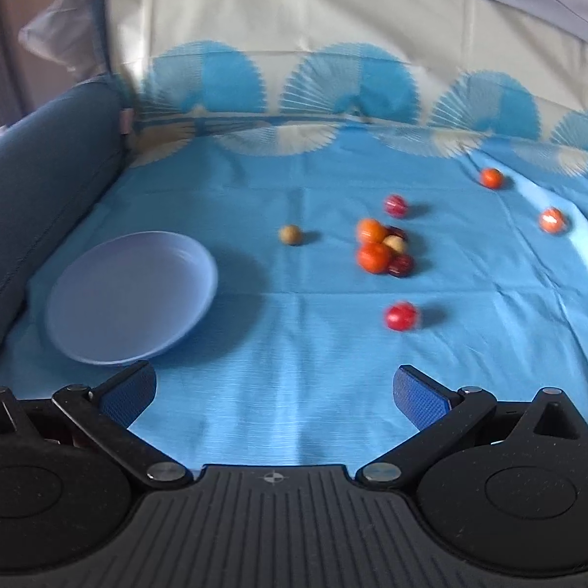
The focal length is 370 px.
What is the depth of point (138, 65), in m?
0.608
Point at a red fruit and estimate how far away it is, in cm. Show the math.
Pixel: (401, 316)
Opposite edges: (401, 301), (401, 331)
Span in pixels = 331 − 301 = 30 px
Physical span ≈ 2.8 cm
Depth = focal length × physical span ÷ span in pixels = 370 × 2.8 ÷ 30 = 34.5 cm
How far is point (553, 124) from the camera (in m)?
0.573
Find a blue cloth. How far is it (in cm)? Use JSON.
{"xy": [278, 343], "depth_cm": 33.9}
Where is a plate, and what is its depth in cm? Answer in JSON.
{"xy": [74, 324], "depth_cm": 34.9}
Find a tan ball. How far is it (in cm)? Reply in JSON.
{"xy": [291, 234], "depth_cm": 44.0}
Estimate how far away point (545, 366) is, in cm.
28.4
